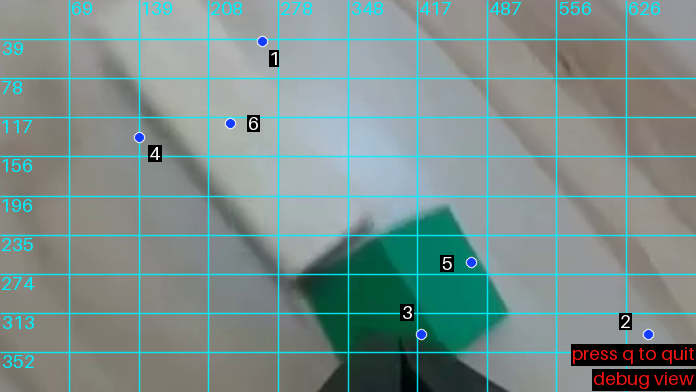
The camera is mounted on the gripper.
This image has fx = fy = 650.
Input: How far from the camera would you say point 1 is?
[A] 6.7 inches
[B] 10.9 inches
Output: [A]
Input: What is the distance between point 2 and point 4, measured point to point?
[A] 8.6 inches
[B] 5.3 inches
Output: [B]
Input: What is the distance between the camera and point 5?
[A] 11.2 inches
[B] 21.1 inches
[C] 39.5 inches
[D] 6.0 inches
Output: [D]
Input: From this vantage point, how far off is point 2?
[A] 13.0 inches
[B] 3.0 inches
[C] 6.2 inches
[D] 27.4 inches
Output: [C]
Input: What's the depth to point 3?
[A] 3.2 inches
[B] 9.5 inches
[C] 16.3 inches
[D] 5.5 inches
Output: [D]
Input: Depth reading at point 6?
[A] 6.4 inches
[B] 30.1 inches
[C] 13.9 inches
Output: [A]
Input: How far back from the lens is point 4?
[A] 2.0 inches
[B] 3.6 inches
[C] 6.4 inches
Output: [C]
